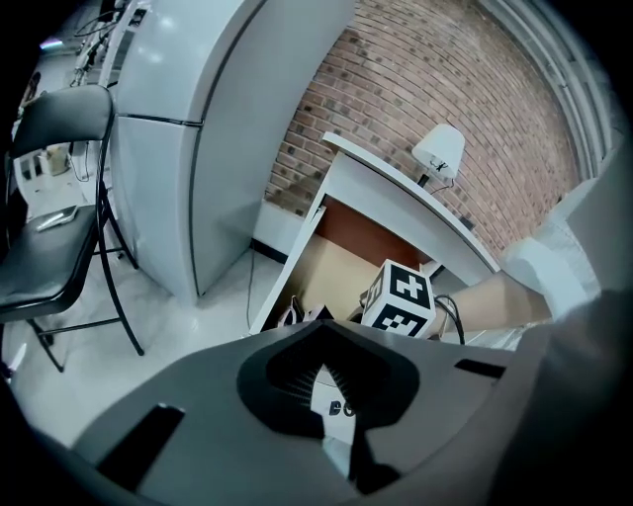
Q1. How far is the point at (429, 183) from where the picture was taken? Tell me briefly.
A1. I'd estimate 655 millimetres.

Q2. What is the distance between the tall grey cabinet at (197, 149) and the point at (429, 183), measured point to point? Tell me briefly.
A2. That's roughly 972 millimetres.

Q3. Camera-to-tall grey cabinet at (197, 149) range? Tell me briefly.
A3. It's 240 millimetres away.

Q4. The point at (266, 151) and the point at (190, 289): which is further from the camera? Tell me briefly.
A4. The point at (266, 151) is further.

Q5. Along the viewing direction, how far away is the point at (266, 273)? Tell me briefly.
A5. It's 891 millimetres away.

Q6. Depth comparison between the point at (216, 180) and the point at (291, 166): which is farther? Tell me briefly.
A6. That's the point at (291, 166).

